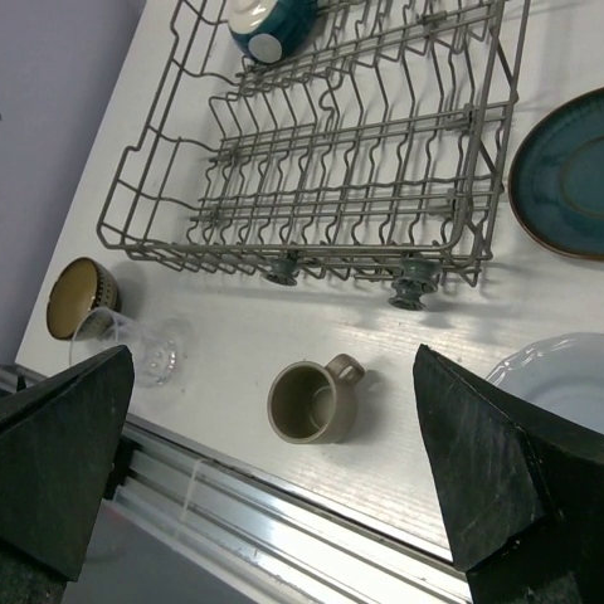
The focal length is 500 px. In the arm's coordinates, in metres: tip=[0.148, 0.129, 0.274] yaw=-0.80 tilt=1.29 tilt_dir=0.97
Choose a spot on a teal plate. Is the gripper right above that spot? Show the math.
Teal plate: pixel (595, 179)
Going straight down, the gripper lands at: (500, 432)
Gap right in the image: about 0.094 m
Gap up in the image: about 0.177 m
Image right, in the arm's axes = (cos(yaw), sin(yaw)) = (cos(-0.80), sin(-0.80)) = (0.697, -0.717)
Image up, in the arm's axes = (-sin(yaw), cos(yaw)) = (0.717, 0.697)
Move = gap right * image right + gap up * image up = 0.094 * (0.697, -0.717) + 0.177 * (0.717, 0.697) = (0.192, 0.056) m
Goal = tip + move = (0.148, 0.129) + (0.192, 0.056) = (0.340, 0.185) m
Length of the move = sqrt(0.192^2 + 0.056^2) = 0.200 m
Lined up (within 0.02 m)? 0.200 >= 0.02, so no
